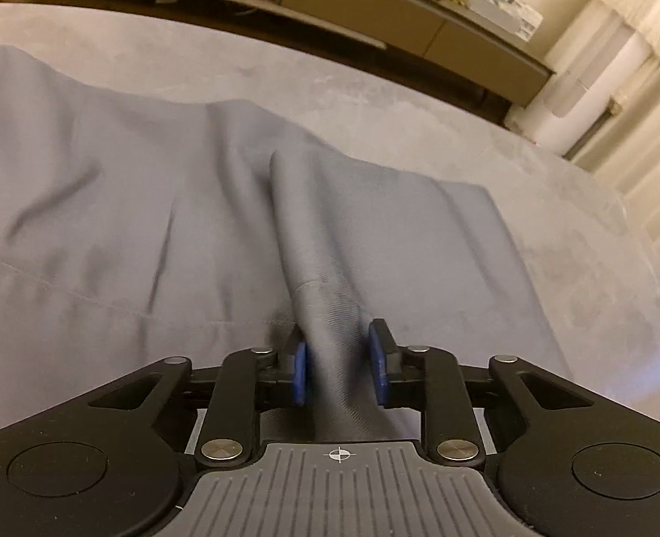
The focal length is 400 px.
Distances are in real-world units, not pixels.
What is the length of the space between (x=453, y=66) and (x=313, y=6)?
61.7 centimetres

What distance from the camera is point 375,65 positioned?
1.48 meters

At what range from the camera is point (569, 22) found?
1528 millimetres

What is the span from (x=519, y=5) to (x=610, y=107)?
678 millimetres

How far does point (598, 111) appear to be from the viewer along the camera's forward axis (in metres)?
1.53

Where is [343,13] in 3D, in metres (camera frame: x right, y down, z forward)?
(0.040, -0.895, 1.203)

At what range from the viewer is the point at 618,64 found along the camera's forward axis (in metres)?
1.28

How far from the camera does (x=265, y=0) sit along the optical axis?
45.87 inches

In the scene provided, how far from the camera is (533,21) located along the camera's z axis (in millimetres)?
1463

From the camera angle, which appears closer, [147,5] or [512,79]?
[147,5]

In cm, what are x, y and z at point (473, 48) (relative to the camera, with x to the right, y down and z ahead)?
(56.9, -86.9, 133.8)

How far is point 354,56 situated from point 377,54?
123 mm

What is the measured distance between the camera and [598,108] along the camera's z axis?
4.940 ft

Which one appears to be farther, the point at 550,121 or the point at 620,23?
the point at 550,121

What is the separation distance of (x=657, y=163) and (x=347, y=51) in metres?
1.55

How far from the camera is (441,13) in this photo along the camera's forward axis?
3.999 feet

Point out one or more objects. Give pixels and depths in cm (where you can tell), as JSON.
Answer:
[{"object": "grey-blue garment", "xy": [67, 184]}, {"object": "grey soft-covered table", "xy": [576, 226]}, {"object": "long low sideboard", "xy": [389, 7], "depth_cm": 118.8}]
